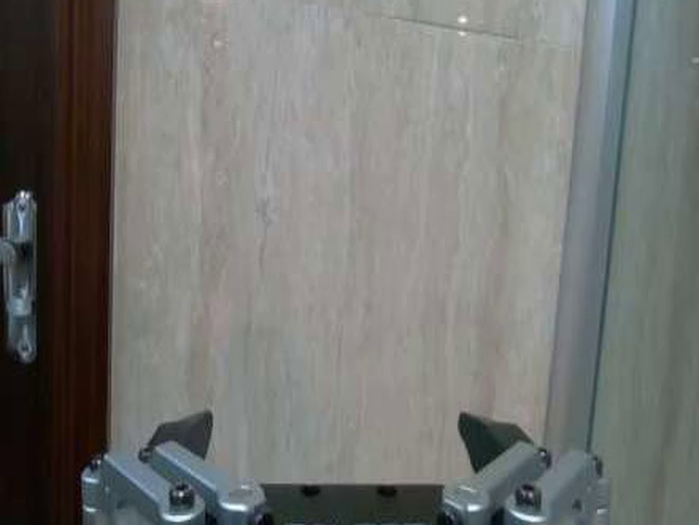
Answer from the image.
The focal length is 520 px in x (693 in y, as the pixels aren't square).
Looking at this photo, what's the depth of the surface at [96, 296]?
19.0 in
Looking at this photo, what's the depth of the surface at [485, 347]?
24.1 in
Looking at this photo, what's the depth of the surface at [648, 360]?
25.0 in
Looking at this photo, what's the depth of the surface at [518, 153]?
23.5 in
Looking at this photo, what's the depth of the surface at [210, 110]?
20.1 in
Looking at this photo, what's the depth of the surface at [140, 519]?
5.5 in
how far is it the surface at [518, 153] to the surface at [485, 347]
6.8 in
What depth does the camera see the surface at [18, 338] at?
22.4 in
